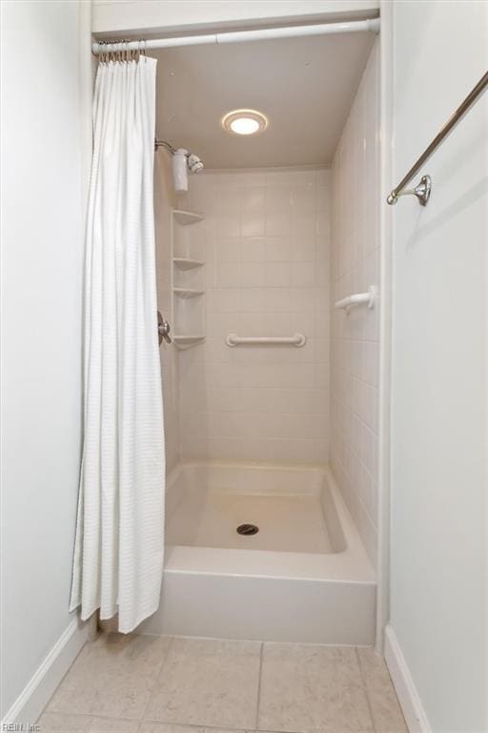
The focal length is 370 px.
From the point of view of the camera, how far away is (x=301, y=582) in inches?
46.8

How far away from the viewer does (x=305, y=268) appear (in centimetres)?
222

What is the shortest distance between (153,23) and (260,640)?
6.61 feet

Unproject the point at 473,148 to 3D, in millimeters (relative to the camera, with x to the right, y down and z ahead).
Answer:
(403, -382, 647)

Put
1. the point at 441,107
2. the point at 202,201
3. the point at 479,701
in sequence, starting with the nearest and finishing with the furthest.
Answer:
the point at 479,701, the point at 441,107, the point at 202,201

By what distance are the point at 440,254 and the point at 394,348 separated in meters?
0.37

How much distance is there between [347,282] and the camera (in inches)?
66.1

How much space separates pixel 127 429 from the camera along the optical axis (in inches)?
44.6

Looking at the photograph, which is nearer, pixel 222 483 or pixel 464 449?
pixel 464 449

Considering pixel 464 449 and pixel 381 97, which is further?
pixel 381 97

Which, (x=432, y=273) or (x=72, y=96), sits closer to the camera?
(x=432, y=273)

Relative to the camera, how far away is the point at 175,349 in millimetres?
2234

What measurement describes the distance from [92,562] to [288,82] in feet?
5.91

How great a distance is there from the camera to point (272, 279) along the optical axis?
224 cm

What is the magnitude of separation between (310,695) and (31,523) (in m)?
0.90

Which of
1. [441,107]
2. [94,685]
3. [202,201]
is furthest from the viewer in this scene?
[202,201]

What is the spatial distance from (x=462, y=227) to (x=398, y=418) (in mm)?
560

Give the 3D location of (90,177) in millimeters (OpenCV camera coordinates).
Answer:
(-490, -603, 1175)

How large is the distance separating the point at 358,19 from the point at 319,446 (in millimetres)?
1919

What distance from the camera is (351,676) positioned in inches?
43.0

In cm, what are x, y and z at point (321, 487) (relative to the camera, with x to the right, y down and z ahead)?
(45, 70, 213)

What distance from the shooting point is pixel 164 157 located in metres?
1.93

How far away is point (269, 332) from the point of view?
2.26 m
